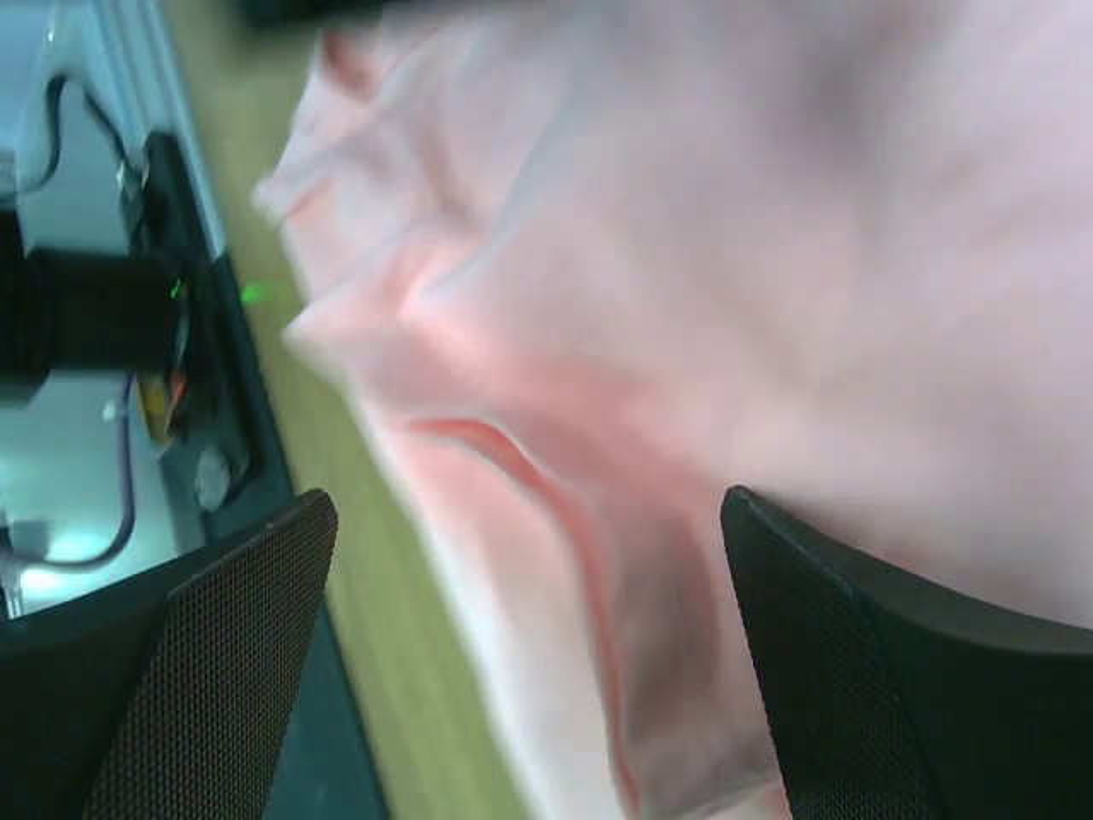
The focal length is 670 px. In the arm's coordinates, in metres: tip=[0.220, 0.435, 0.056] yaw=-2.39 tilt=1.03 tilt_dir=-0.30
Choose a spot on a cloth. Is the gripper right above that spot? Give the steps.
Cloth: at (636, 257)
Going straight down, the gripper lands at: (608, 485)
Error right in the image ≈ 0.009 m
Error up in the image ≈ 0.058 m
Image right, in the arm's axes = (cos(yaw), sin(yaw)) = (cos(-2.39), sin(-2.39)) = (-0.731, -0.683)
Image up, in the arm's axes = (-sin(yaw), cos(yaw)) = (0.683, -0.731)
Move = error right * image right + error up * image up = 0.009 * (-0.731, -0.683) + 0.058 * (0.683, -0.731) = (0.033, -0.049) m
Target = tip + move = (0.220, 0.435) + (0.033, -0.049) = (0.253, 0.386) m
Length of the move = sqrt(0.033^2 + (-0.049)^2) = 0.059 m
Lined up (within 0.02 m)? 0.059 >= 0.02, so no
